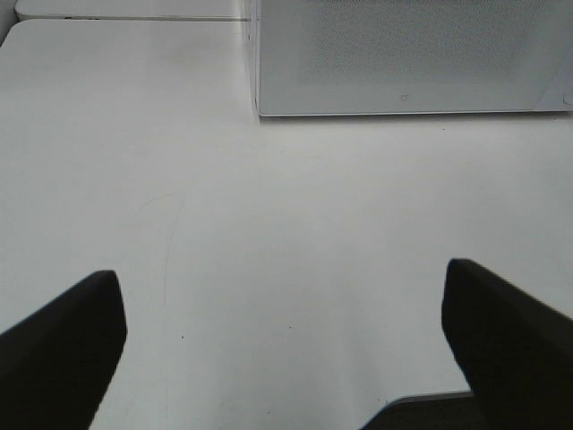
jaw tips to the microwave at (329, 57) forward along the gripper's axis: 16 inches
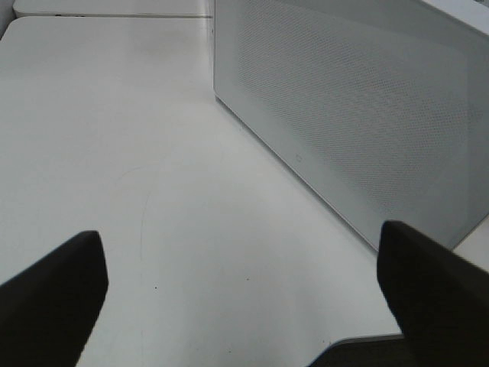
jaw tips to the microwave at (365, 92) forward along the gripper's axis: 9 inches
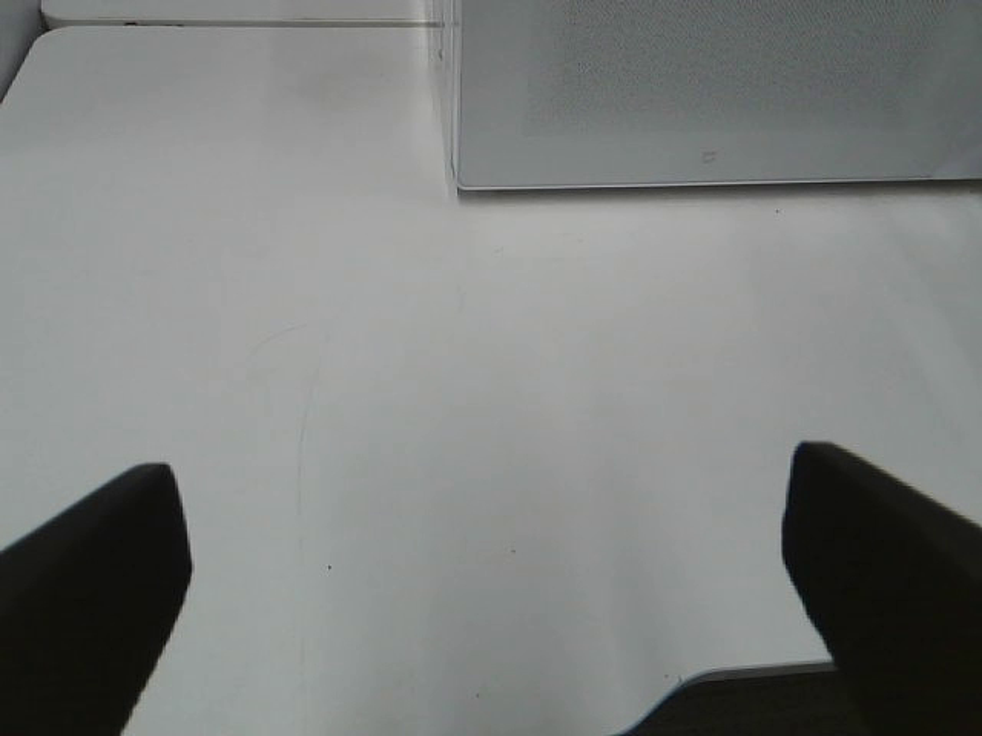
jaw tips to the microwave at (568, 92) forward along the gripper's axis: 16 inches
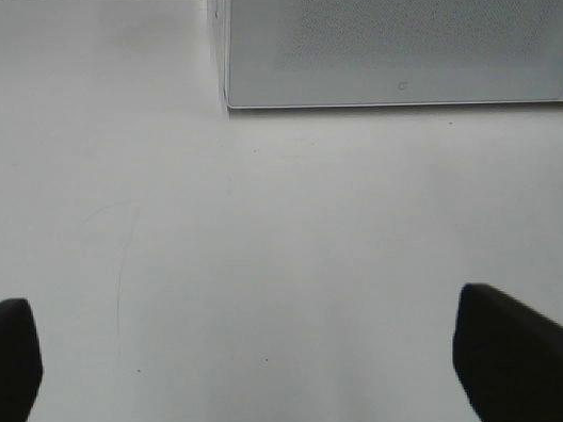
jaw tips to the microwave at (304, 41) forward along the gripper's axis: 16 inches
